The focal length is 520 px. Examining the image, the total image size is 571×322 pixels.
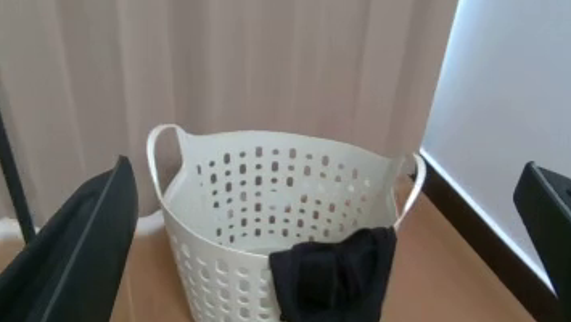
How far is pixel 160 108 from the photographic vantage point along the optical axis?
1165mm

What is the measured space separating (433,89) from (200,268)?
0.815 meters

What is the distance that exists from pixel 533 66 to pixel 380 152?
46.7 cm

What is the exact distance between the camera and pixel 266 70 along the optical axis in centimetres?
118.7

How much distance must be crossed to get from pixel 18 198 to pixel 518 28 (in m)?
1.007

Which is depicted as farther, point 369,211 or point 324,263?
point 369,211

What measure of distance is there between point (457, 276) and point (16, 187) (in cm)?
93.7

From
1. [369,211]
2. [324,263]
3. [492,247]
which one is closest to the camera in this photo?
[324,263]

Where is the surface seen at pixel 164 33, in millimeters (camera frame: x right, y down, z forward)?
(-243, -257, 1087)

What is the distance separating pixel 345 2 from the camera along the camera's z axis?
116.5cm

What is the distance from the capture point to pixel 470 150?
1.263 metres

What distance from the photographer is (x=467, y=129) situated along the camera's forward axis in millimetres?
1269

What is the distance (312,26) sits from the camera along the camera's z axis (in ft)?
3.834

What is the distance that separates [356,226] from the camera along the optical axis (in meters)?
1.049

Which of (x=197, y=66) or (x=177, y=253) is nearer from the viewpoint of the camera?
(x=177, y=253)

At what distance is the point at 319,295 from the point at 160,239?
602 mm

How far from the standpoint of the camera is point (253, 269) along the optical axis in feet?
2.489

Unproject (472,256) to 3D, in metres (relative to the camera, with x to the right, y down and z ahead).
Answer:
(0.457, 0.234, 1.258)

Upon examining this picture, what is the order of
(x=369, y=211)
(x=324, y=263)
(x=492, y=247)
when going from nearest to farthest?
(x=324, y=263)
(x=369, y=211)
(x=492, y=247)

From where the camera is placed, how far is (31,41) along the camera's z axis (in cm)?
100.6

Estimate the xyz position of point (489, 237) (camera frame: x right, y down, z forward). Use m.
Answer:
(0.483, 0.181, 1.219)

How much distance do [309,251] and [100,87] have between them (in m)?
0.610

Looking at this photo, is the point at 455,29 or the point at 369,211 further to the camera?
the point at 455,29
